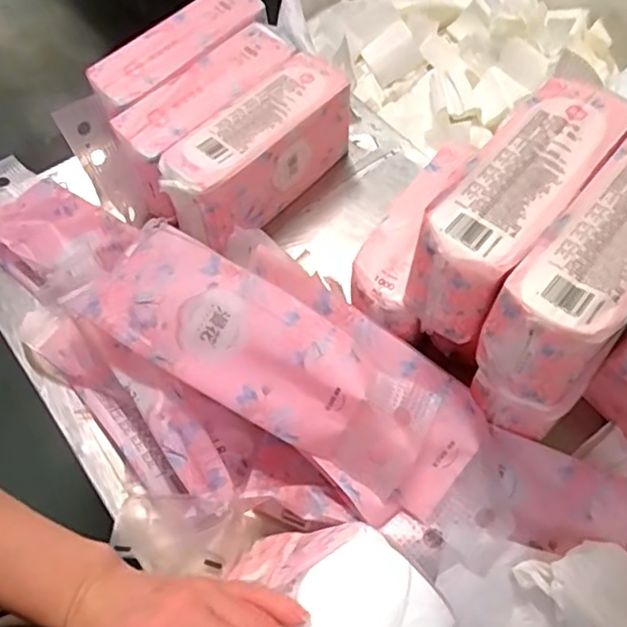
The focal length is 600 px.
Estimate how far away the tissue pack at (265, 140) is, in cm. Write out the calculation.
Edges: (175, 214), (349, 85)
Physical size ≈ 28.0 cm
Apparent size = √((349 - 175)² + (214 - 85)²) = 217 px
Depth = focal length · physical size / apparent size = 600 · 28.0 / 217 = 77.4 cm
